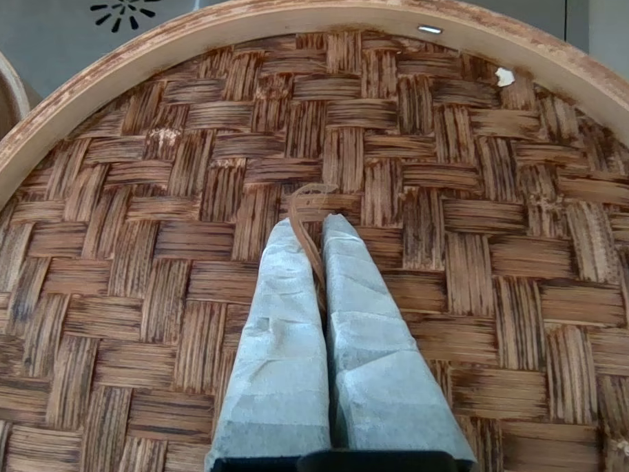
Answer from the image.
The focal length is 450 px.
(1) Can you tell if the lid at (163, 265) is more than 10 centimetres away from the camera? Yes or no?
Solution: yes
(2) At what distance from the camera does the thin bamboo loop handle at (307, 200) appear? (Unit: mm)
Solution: 160 millimetres
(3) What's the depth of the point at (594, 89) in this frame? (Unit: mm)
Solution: 159 millimetres
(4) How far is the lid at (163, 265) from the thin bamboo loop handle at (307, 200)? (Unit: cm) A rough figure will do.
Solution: 6 centimetres
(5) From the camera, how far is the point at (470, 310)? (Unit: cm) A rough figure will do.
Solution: 14 centimetres
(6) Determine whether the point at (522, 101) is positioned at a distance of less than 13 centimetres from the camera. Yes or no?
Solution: no
